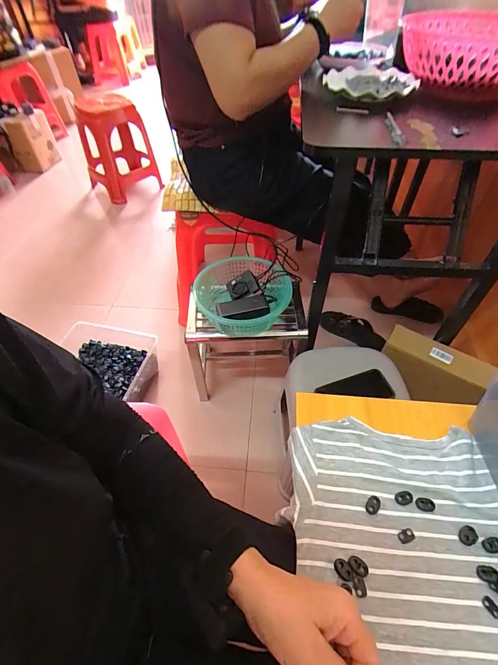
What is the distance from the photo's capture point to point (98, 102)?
1.886m

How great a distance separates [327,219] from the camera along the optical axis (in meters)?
0.915

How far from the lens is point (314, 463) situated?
441 millimetres

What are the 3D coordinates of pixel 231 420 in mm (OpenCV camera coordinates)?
(-55, 283, 1070)

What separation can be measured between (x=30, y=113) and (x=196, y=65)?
223.4 centimetres

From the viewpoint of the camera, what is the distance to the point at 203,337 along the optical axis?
86.2 cm

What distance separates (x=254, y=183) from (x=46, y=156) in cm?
208.1

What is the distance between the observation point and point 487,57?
0.579 metres

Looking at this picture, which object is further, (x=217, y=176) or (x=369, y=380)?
(x=217, y=176)

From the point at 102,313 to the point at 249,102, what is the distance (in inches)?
38.69

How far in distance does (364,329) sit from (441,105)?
71.4 cm

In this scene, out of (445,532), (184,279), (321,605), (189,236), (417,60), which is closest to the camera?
(321,605)

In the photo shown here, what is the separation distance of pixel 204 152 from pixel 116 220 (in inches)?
53.90

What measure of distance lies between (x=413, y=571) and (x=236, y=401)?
2.485ft

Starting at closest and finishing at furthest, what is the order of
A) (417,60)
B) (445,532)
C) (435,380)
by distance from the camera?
1. (445,532)
2. (417,60)
3. (435,380)

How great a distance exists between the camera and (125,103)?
5.878 feet

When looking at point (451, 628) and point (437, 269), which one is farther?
point (437, 269)

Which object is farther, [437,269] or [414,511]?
[437,269]

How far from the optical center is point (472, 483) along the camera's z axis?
1.378ft

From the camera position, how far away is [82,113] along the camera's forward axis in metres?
1.811

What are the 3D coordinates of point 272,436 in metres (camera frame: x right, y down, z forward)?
(0.071, 0.309, 0.994)

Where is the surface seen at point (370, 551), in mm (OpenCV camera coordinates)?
(137, 248, 376)

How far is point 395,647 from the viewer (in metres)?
0.324
